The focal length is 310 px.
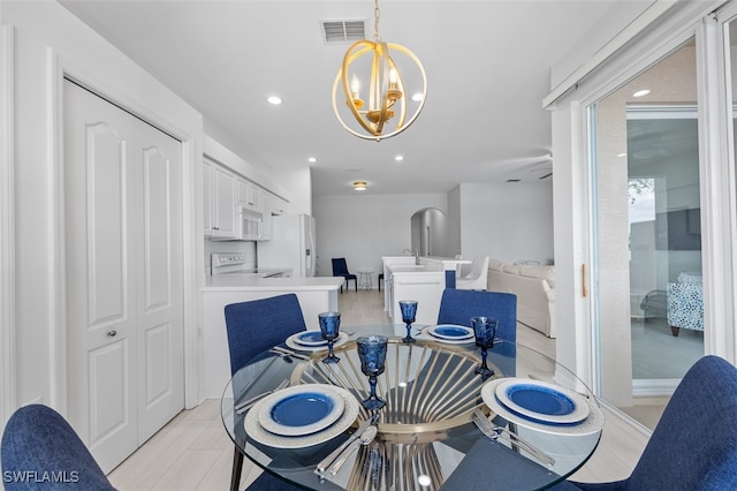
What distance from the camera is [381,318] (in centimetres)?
497

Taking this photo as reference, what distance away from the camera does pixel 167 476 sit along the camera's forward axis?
161 centimetres

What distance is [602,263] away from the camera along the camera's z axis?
224 cm

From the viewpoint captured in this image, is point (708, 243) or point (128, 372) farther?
point (128, 372)

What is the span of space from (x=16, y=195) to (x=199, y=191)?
1.24 metres

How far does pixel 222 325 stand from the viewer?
2.41 metres

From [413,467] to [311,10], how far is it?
2264mm

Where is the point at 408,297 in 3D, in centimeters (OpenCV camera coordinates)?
(49, 65, 383)

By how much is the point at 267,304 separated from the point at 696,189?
7.74ft

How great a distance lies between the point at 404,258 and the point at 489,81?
147 inches

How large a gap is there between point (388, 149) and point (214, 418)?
3.82m

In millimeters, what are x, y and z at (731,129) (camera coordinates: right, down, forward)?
(1664, -530, 1413)

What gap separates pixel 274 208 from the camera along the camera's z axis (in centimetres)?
466

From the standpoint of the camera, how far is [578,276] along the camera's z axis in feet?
7.61

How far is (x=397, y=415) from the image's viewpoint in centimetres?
93

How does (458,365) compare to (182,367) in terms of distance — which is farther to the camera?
(182,367)

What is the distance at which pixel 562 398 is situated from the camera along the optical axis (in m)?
0.91

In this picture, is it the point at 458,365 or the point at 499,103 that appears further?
the point at 499,103

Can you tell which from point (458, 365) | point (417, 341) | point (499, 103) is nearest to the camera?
point (458, 365)

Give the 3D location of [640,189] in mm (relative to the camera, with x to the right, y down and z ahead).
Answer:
(1776, -364, 2012)

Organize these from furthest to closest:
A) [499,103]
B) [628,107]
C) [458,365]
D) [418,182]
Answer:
[418,182], [499,103], [628,107], [458,365]

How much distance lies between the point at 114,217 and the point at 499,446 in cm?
209

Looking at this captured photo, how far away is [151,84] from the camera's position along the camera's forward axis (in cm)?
198
